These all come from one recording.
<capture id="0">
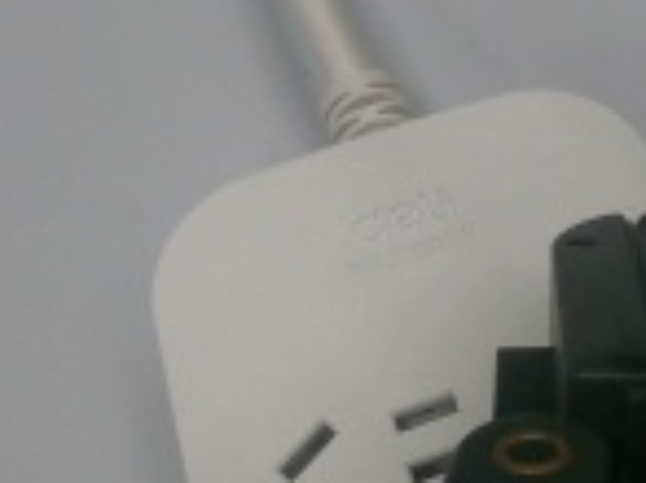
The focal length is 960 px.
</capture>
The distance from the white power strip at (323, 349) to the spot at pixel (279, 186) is 24 millimeters.
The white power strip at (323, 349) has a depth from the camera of 119 millimeters.
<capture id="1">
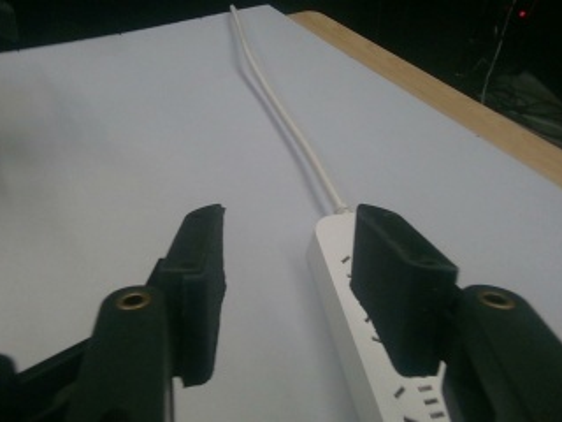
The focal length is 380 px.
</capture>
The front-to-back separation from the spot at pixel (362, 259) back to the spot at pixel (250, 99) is 328 millimeters.
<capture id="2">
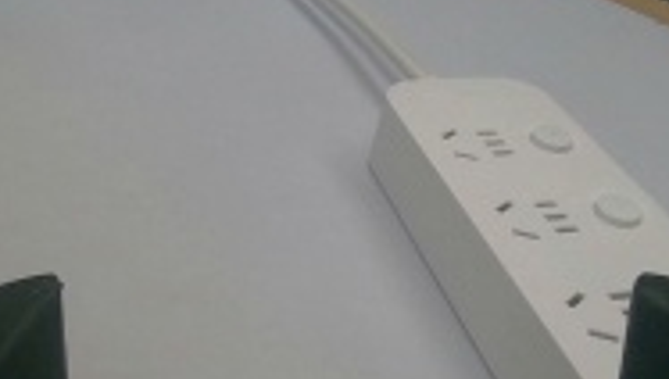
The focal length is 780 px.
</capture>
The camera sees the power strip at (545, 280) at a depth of 218 millimeters.
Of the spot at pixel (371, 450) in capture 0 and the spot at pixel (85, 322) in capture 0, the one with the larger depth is the spot at pixel (85, 322) in capture 0.
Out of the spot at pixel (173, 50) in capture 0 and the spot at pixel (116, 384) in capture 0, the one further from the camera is the spot at pixel (173, 50) in capture 0.
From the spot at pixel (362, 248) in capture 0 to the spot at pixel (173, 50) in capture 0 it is 76 millimeters.
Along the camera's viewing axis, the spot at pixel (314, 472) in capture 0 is 113 millimeters out.
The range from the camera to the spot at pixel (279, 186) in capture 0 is 130 millimeters.
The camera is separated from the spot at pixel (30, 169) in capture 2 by 271 millimeters.
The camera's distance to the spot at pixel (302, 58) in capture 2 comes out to 373 millimeters.
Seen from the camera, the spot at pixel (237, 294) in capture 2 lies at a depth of 238 millimeters.
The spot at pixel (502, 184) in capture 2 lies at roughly 254 millimeters from the camera.
